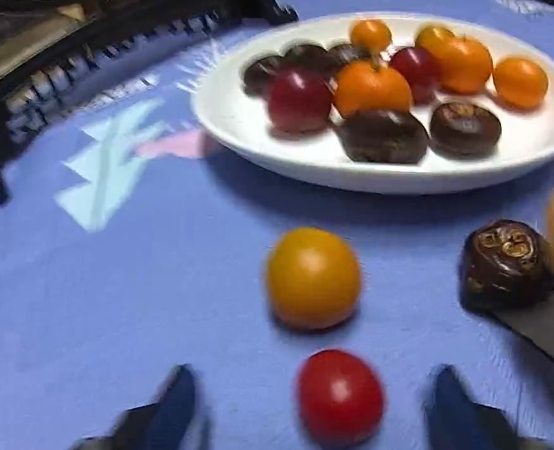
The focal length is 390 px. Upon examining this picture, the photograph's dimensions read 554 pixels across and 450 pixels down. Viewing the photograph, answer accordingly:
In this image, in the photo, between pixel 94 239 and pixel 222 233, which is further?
pixel 94 239

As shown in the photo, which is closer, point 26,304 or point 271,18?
point 26,304

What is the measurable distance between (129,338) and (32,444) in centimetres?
7.2

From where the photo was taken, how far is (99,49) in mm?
370

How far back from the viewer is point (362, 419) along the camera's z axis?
0.335 ft

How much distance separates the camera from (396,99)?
198 millimetres

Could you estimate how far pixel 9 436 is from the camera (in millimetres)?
133

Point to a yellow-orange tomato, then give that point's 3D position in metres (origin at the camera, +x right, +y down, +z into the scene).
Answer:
[312,278], at (0.012, 0.018, 0.130)

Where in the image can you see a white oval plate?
(229, 115)

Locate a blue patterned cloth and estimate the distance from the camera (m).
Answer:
(97, 300), 0.182 m

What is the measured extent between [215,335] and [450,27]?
1.046 ft

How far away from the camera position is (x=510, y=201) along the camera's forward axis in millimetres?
175

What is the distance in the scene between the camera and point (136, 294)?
0.179 metres

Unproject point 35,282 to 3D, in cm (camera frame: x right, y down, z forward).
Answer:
(-14.7, 3.0, 20.3)

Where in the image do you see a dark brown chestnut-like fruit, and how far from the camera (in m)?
(507, 264), 0.128 m

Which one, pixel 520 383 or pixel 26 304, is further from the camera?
pixel 26 304

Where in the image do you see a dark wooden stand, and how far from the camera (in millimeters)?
[116,38], 377 millimeters

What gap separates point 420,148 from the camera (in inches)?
6.36

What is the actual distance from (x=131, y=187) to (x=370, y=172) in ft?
0.539

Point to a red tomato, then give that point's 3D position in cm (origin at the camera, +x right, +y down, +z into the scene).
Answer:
(339, 397), at (1.8, 5.0, 10.4)

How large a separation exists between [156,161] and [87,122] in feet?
0.500

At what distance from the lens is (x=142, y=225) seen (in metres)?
0.215

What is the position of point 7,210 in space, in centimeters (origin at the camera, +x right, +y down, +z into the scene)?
(-23.2, -2.0, 27.8)
